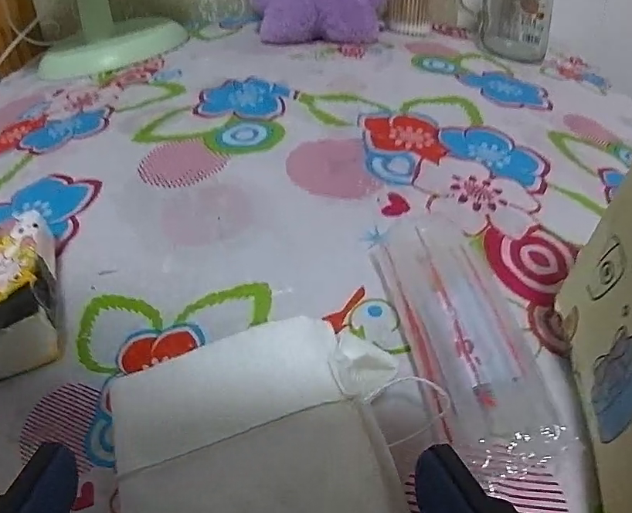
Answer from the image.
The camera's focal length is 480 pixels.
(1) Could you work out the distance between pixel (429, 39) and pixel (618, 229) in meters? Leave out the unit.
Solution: 0.433
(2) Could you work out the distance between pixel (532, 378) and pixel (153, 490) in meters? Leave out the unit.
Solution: 0.111
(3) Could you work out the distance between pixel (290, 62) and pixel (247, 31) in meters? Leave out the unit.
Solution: 0.140
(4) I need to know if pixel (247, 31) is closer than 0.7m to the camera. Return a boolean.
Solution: true
